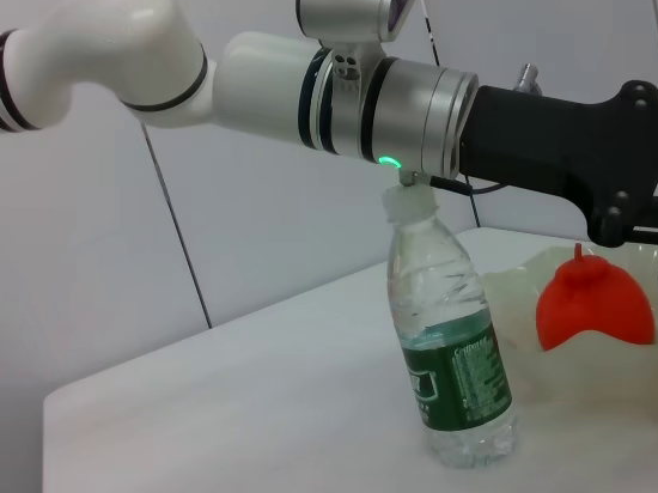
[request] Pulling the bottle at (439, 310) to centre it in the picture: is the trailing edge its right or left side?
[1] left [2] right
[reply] [2] right
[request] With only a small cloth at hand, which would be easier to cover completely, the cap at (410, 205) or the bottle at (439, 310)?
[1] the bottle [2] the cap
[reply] [2] the cap
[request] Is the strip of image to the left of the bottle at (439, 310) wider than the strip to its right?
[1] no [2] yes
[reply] [2] yes
